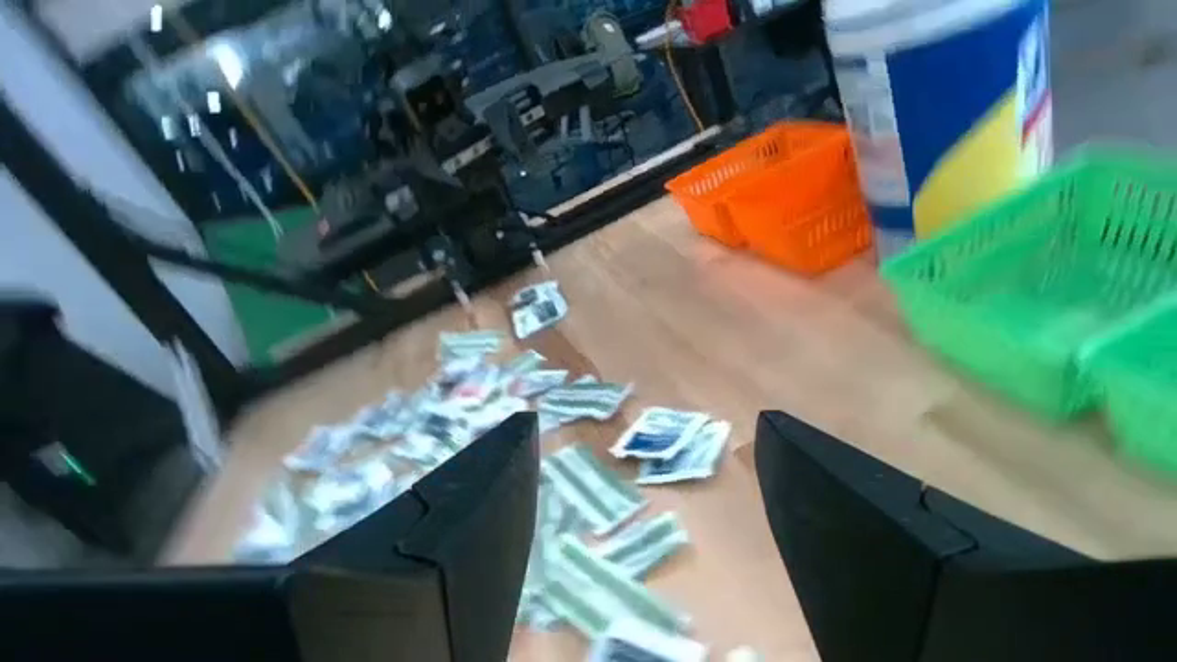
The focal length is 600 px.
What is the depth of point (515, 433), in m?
0.093
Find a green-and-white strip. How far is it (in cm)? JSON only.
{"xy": [607, 499], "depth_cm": 36.0}
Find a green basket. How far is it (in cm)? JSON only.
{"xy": [1016, 287], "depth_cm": 35.7}
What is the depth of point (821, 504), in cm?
8.1
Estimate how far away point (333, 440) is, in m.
0.560
